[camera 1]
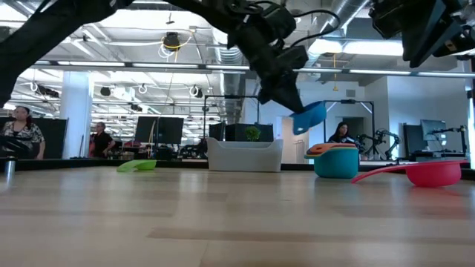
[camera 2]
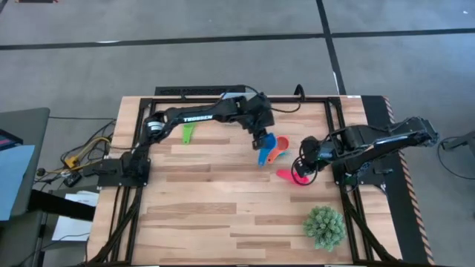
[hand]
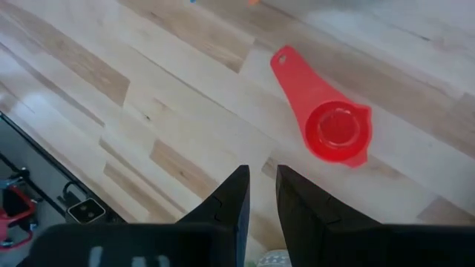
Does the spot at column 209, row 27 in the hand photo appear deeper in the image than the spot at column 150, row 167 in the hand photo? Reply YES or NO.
NO

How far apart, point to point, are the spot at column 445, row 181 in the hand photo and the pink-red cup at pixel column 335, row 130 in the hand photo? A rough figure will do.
approximately 11 cm

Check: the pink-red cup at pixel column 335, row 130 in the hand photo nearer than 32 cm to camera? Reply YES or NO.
YES

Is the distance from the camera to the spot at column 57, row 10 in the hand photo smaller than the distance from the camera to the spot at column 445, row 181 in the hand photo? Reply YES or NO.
NO

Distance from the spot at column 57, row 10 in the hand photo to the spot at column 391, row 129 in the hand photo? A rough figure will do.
approximately 49 cm

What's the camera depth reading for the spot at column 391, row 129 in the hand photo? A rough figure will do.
approximately 23 cm

